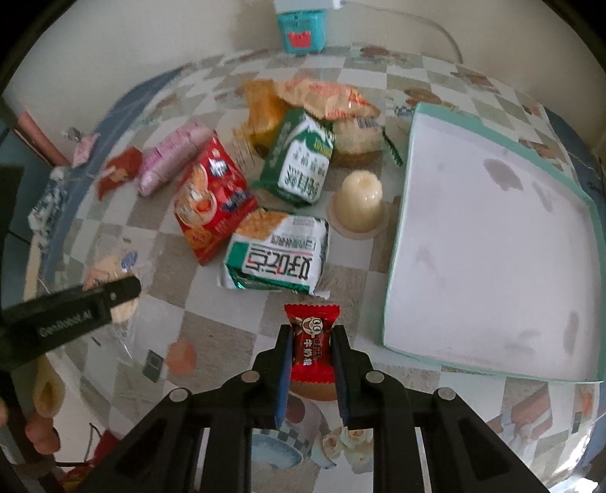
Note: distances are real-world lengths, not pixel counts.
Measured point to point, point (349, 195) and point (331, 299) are 0.072 meters apart.
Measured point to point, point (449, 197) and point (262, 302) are 0.177 meters apart.
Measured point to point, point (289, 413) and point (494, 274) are 0.188 meters apart.
